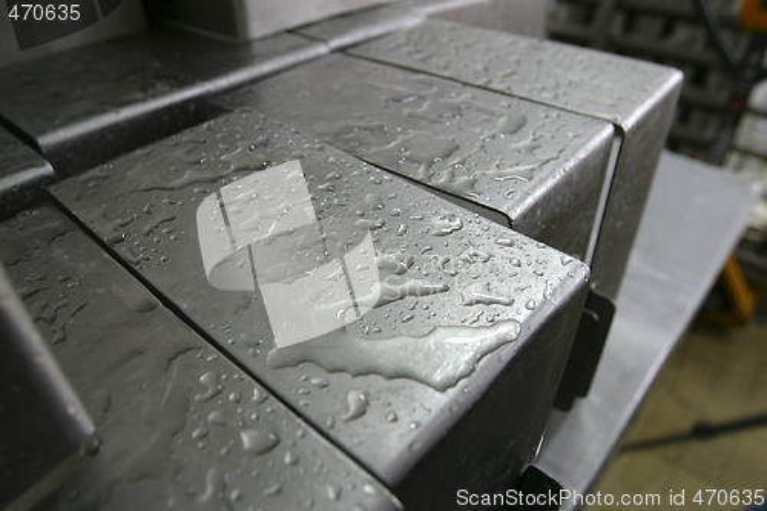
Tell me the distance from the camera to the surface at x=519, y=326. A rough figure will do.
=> It's 36 cm away.
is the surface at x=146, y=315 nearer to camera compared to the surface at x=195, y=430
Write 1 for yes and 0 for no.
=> 0
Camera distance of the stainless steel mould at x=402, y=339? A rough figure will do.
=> About 35 cm.
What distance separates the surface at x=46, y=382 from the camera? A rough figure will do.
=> Its depth is about 29 cm.
